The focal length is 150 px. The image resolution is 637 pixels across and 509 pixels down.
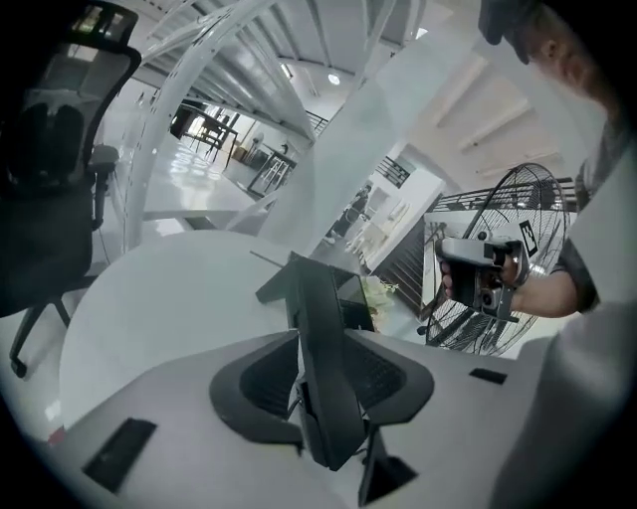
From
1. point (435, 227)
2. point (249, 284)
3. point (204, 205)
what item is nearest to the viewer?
point (249, 284)

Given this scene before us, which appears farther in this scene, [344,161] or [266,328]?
[344,161]

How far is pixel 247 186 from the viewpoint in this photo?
2.274 meters

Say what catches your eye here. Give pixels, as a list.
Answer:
- black handset (319, 367)

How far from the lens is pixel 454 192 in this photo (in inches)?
169.12

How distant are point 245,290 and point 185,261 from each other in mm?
93

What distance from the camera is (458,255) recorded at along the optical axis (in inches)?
5.92

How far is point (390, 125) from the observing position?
15.92 inches

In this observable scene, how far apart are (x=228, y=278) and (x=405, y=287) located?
320.7 centimetres

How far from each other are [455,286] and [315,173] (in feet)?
1.710

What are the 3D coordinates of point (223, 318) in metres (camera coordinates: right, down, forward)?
(-0.110, 0.073, 0.149)

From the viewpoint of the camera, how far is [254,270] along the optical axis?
23.5cm

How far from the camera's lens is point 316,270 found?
142mm

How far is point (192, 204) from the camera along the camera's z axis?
0.362 metres

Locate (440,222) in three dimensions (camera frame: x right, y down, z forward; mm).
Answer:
(3672, -1001, 3770)

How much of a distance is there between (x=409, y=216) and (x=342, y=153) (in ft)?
7.413

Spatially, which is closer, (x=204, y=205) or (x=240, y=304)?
(x=240, y=304)

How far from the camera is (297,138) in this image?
1.916ft
